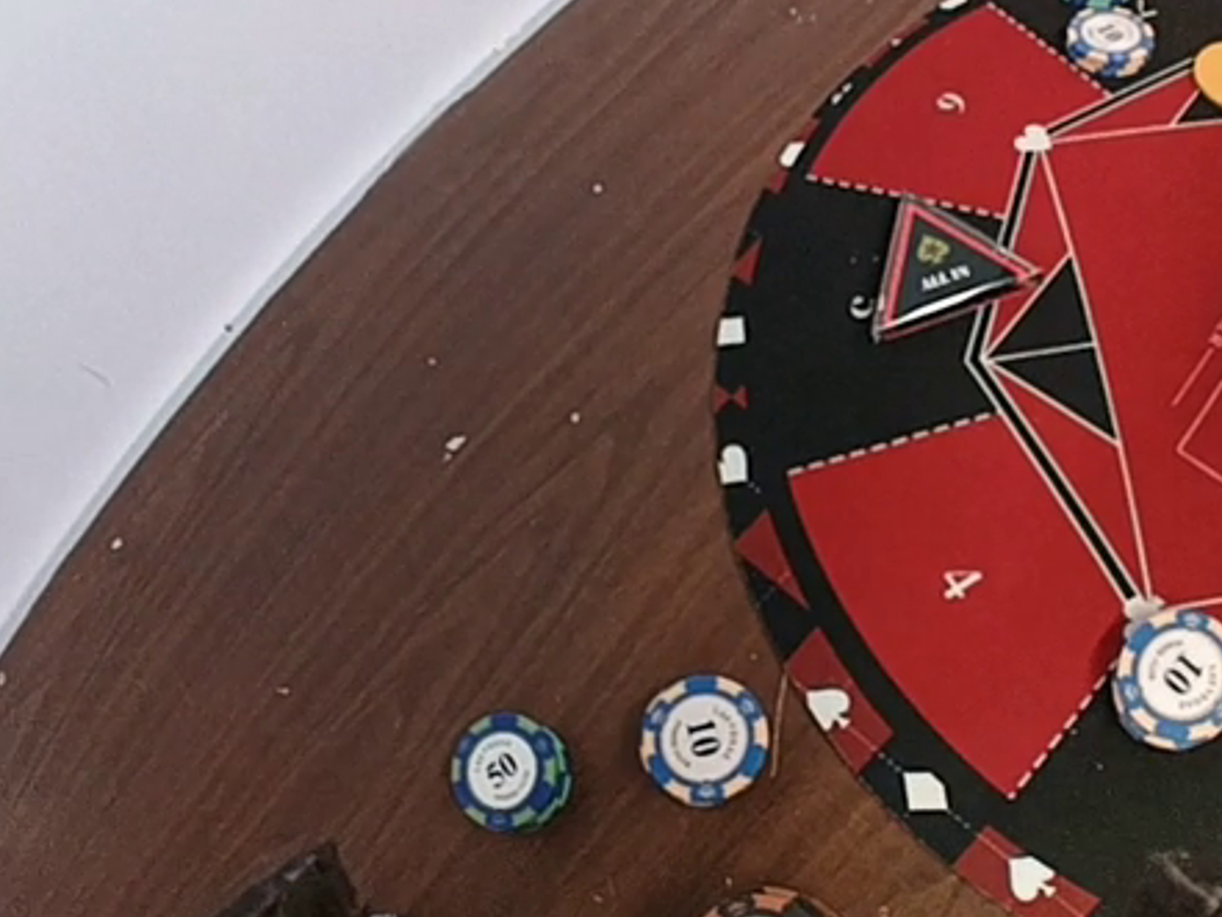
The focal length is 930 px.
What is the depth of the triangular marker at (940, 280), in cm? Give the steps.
Physical size ≈ 4.7 cm
Endpoints: (884, 266), (1000, 295)
Size in pixels = √((1000 - 884)² + (295 - 266)²) = 120 px
Distance = focal length · physical size / size in pixels = 930 · 4.7 / 120 = 36.4 cm
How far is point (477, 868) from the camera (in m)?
0.294
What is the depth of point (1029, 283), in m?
0.338
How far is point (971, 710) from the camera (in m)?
0.275
